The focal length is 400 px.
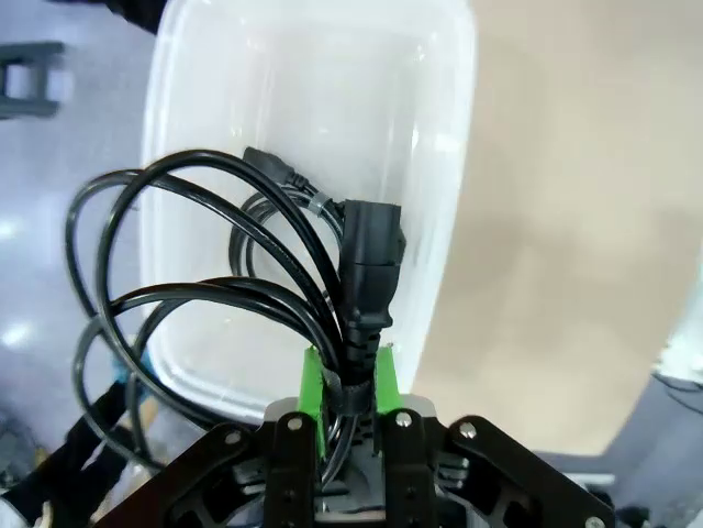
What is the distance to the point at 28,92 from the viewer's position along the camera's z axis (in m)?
1.170

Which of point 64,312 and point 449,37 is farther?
point 64,312

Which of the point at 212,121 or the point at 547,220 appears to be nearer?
the point at 212,121

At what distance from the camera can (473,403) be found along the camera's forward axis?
1.338 feet

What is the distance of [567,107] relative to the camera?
0.994 feet

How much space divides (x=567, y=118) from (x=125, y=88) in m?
1.486

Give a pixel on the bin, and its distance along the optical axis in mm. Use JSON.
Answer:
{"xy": [320, 99], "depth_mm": 320}

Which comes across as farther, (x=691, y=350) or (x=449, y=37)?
(x=691, y=350)

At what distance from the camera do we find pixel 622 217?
325 millimetres

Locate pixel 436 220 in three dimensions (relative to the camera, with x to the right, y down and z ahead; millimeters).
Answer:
(53, -32, 243)

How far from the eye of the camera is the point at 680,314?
1.130 feet

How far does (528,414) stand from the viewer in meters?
0.405

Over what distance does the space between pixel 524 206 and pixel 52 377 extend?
7.886 ft

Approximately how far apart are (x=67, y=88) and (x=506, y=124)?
5.667 ft

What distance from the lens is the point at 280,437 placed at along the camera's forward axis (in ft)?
0.320

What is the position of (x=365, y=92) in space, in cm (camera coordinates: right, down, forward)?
(1.2, -15.1, 31.4)

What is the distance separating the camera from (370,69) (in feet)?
1.009

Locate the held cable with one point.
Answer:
[368,265]

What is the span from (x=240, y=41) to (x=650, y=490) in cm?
226.6
